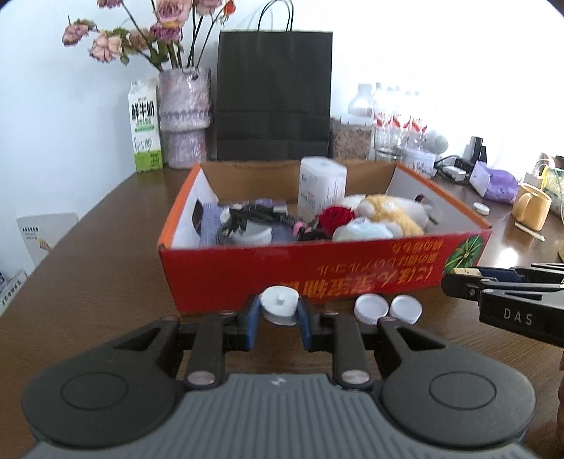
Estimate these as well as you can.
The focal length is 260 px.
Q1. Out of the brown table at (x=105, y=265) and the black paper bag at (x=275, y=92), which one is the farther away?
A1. the black paper bag

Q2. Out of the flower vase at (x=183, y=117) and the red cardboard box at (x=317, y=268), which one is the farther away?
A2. the flower vase

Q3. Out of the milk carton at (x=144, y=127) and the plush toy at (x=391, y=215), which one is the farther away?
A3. the milk carton

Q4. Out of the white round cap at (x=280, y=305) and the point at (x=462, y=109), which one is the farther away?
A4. the point at (x=462, y=109)

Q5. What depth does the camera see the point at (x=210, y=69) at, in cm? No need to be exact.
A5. 51 centimeters

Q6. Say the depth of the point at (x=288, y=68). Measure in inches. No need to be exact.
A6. 19 inches

